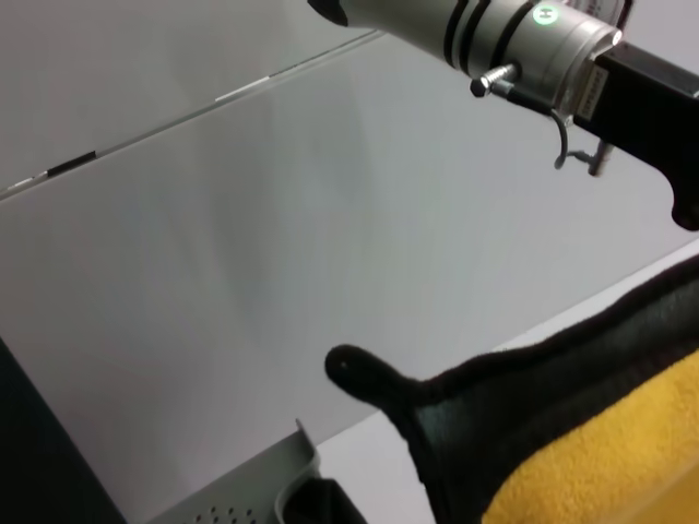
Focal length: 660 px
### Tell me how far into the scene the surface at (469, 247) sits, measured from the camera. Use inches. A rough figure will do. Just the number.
28

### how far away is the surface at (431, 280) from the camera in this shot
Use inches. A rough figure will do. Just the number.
28

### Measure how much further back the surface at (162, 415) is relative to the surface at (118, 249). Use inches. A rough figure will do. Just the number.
4

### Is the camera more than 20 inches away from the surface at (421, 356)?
yep

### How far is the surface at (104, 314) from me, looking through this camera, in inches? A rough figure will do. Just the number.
22

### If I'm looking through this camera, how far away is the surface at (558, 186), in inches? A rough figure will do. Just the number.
28

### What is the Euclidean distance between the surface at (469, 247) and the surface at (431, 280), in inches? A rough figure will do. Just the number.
2

